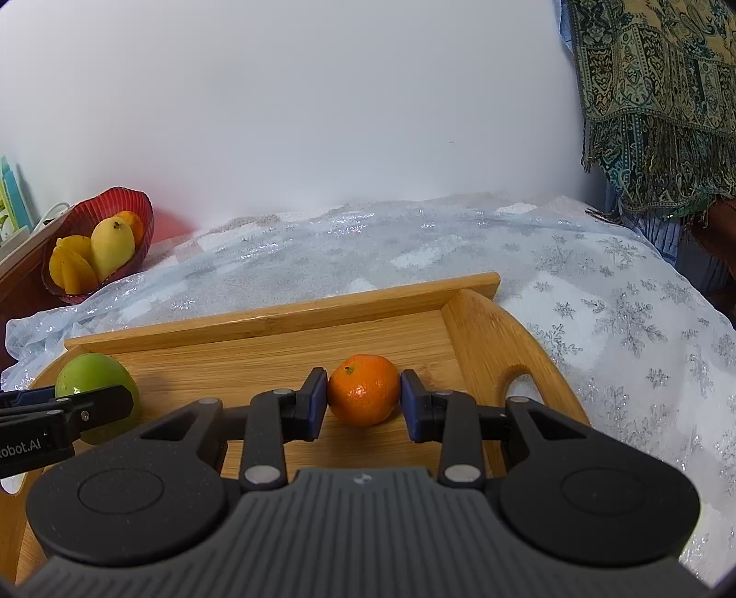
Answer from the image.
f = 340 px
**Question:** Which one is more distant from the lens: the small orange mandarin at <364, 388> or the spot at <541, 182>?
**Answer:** The spot at <541, 182>

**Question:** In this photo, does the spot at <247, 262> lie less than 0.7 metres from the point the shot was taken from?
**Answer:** Yes

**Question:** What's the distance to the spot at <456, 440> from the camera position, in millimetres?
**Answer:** 70 millimetres

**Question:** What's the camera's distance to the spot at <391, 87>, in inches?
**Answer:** 17.2 inches

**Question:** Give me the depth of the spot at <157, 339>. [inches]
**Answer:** 9.1 inches

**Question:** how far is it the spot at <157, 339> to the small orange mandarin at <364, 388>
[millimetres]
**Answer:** 189 millimetres

